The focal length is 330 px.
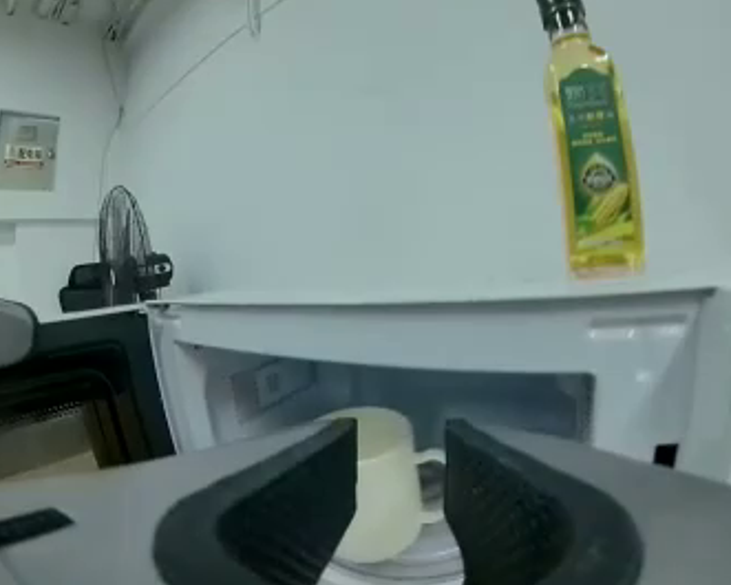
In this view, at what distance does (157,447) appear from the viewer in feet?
0.805

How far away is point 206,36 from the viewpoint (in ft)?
4.365

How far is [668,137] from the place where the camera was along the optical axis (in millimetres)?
491

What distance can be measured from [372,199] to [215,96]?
1.025 metres

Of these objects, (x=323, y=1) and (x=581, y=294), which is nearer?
(x=581, y=294)

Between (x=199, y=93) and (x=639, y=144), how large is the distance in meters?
1.775

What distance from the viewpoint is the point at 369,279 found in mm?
965

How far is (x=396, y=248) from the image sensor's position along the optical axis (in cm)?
90.1

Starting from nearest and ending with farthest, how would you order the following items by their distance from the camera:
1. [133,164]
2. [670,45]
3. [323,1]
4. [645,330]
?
[645,330] → [670,45] → [323,1] → [133,164]

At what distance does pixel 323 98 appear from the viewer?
97.6cm

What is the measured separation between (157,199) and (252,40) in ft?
3.425

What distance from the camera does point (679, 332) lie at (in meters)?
0.090

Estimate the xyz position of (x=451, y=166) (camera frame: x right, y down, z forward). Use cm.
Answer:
(21.4, -31.5, 77.9)

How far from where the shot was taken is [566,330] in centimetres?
11.0

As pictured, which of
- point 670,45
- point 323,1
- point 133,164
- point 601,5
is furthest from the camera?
point 133,164

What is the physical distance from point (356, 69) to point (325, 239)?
545mm

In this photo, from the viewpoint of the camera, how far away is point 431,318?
13.6cm

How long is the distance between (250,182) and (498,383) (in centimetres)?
115.5

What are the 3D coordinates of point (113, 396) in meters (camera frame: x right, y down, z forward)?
(-0.188, 0.081, 0.221)

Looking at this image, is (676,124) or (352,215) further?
(352,215)

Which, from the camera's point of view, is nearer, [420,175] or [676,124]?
[676,124]

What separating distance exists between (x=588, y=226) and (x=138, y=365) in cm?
32.8

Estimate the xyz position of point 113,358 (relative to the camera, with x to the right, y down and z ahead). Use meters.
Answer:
(-0.185, 0.052, 0.220)
